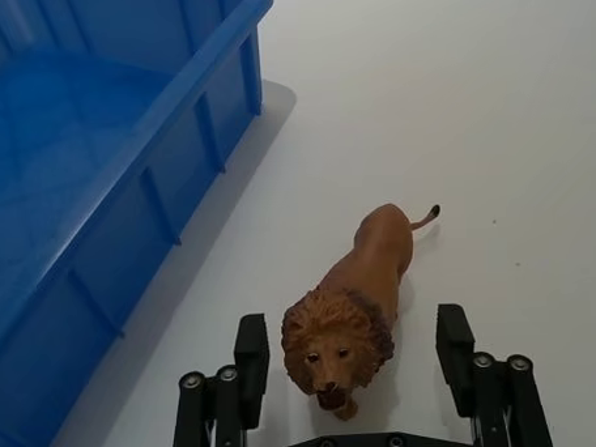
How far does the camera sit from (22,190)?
0.261 m

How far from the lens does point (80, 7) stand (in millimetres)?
293

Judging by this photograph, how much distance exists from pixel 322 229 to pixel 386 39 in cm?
16.2

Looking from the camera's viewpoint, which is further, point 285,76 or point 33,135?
point 285,76

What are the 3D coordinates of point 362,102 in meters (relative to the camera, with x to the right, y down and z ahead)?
(0.038, -0.071, 0.298)

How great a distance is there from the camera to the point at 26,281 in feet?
0.492

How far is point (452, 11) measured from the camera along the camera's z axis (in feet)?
1.168

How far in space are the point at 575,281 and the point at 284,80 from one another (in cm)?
19.5

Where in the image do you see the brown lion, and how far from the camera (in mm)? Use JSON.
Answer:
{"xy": [354, 301], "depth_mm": 146}

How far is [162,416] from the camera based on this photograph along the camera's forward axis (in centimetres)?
19.6

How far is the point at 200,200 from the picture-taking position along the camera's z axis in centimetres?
25.3

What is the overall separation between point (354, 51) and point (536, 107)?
11.9 centimetres

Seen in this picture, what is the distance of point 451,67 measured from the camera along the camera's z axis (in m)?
0.318

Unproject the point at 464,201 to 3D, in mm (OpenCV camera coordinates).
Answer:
(84, -11, 253)

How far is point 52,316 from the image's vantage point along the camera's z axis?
0.168 metres

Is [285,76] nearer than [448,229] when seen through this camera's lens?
No

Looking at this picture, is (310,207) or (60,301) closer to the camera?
(60,301)

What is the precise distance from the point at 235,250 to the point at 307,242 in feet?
0.108
